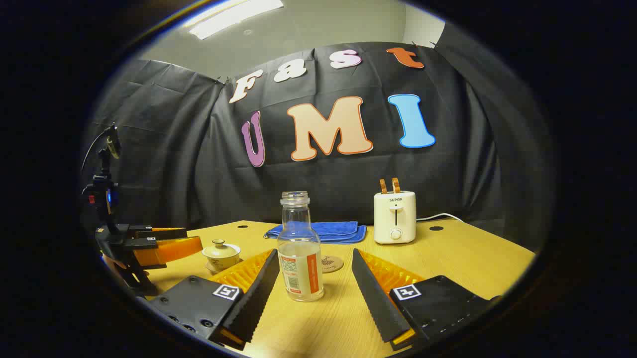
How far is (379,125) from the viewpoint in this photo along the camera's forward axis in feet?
1.77

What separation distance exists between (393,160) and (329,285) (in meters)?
0.50

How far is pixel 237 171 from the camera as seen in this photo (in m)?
0.75

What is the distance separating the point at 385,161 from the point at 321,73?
0.58m

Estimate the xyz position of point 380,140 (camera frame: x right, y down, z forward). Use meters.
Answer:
(0.234, -0.182, 0.544)

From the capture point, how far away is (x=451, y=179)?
1.486ft

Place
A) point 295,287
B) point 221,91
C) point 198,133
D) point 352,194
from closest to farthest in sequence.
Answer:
1. point 295,287
2. point 352,194
3. point 198,133
4. point 221,91

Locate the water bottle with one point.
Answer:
(300, 248)

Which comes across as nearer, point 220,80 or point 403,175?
point 403,175

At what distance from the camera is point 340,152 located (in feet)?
1.96

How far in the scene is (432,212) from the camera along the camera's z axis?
1.624 ft

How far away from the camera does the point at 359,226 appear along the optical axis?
1.712 feet

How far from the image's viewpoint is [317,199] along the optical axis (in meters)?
0.64

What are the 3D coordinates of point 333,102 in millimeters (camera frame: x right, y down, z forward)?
(63, -393, 594)

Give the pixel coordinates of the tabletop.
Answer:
[463,263]

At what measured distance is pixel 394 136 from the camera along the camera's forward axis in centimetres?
52.5

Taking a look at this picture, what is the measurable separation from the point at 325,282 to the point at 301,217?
0.524ft

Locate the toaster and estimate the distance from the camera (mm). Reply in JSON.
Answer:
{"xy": [395, 217], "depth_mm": 355}

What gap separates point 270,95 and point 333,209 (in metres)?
0.74

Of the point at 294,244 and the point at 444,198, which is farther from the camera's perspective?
the point at 444,198

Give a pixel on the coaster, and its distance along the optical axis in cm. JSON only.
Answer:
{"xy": [332, 263], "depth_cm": 29.3}
